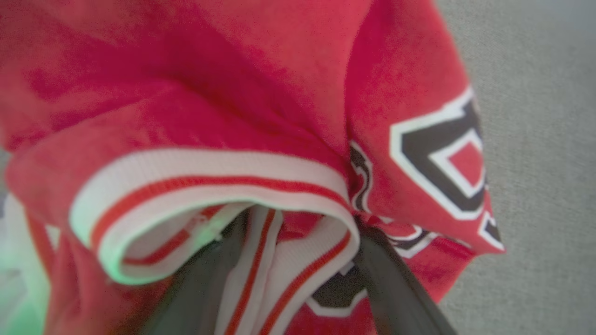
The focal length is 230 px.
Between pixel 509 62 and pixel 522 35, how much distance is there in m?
0.04

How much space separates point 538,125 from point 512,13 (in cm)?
9.4

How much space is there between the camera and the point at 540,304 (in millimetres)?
116

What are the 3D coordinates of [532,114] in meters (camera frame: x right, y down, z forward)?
(0.157, -0.031, 0.144)

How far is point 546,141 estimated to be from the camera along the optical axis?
140mm

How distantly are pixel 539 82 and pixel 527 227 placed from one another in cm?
10.6

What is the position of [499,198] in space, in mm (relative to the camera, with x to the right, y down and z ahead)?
(116, 22, 126)

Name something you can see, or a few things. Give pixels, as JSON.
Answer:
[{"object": "garment", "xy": [279, 93]}]

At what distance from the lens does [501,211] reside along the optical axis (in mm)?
124

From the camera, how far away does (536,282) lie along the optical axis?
119 millimetres

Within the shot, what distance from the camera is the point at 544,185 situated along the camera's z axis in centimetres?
13.2

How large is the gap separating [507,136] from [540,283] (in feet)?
0.28

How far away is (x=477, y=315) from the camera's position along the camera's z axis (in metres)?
0.11

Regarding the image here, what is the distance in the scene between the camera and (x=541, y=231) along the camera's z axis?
4.92 inches

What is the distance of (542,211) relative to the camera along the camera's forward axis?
0.419 feet
